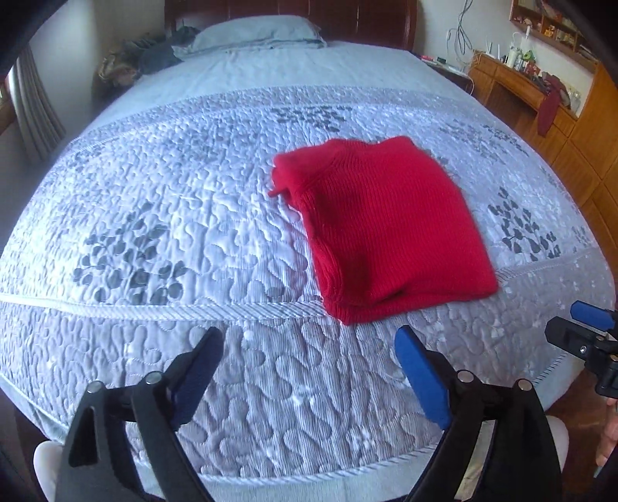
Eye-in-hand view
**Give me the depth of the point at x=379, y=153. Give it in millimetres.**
307

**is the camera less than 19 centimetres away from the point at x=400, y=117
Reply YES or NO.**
NO

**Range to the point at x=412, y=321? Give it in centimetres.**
20.6

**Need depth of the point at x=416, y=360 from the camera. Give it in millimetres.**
90

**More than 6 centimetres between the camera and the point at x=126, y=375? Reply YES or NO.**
YES

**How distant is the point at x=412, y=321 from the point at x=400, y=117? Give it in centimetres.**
47.9

